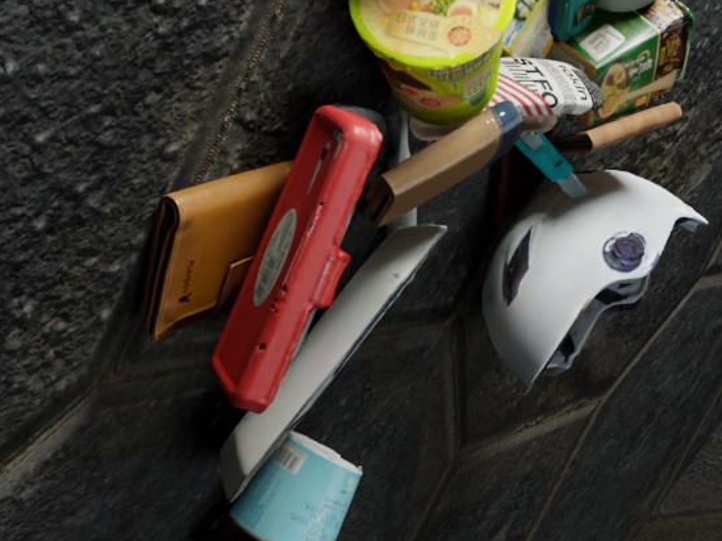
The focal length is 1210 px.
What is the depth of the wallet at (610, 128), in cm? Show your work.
Edge pixels: (559, 149), (682, 109)
Physical size ≈ 12.2 cm
Size in the image = √((682 - 559)² + (149 - 109)²) = 129 px
Depth = focal length × physical size / size in the image = 1210 × 12.2 / 129 = 114.4 cm
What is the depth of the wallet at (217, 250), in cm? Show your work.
Edge pixels: (290, 162), (153, 338)
Physical size ≈ 15.3 cm
Size in the image = √((290 - 153)² + (338 - 162)²) = 223 px
Depth = focal length × physical size / size in the image = 1210 × 15.3 / 223 = 83.0 cm
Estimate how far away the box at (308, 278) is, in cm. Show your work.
Edge pixels: (360, 113), (239, 408)
Physical size ≈ 21.6 cm
Size in the image = √((360 - 239)² + (408 - 113)²) = 319 px
Depth = focal length × physical size / size in the image = 1210 × 21.6 / 319 = 81.9 cm
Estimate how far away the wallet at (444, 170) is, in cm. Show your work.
Edge pixels: (365, 212), (521, 116)
Physical size ≈ 13.3 cm
Size in the image = √((521 - 365)² + (212 - 116)²) = 183 px
Depth = focal length × physical size / size in the image = 1210 × 13.3 / 183 = 87.9 cm
